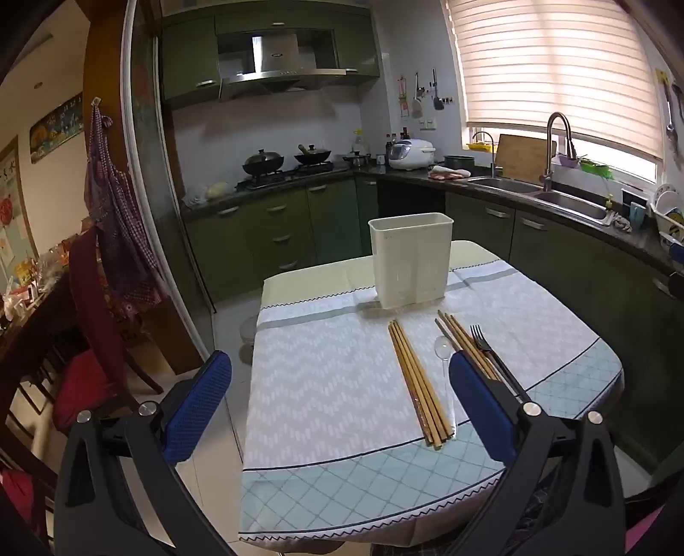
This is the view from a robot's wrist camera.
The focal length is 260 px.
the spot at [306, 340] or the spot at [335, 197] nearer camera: the spot at [306, 340]
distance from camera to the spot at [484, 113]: 1282 millimetres
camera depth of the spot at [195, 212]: 1465 millimetres
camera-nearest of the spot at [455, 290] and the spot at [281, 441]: the spot at [281, 441]
